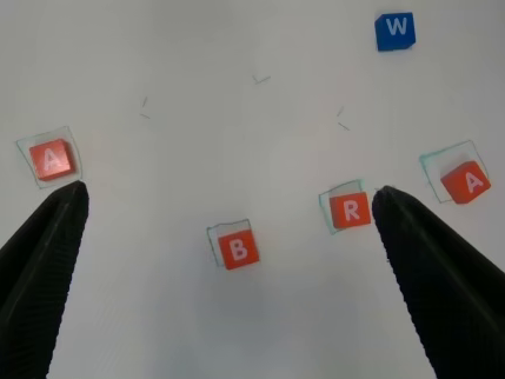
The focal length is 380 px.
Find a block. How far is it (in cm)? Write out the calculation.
Position in the image: (465, 181)
Edges: (450, 193), (481, 172)
Span in pixels = √((481 - 450)² + (193 - 172)²) = 37 px
Physical span ≈ 3.3 cm
Depth = focal length × physical span / span in pixels = 380 × 3.3 / 37 = 33.9 cm
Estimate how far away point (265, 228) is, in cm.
35.1
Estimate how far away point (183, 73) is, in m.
0.352
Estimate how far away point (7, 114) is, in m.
0.343
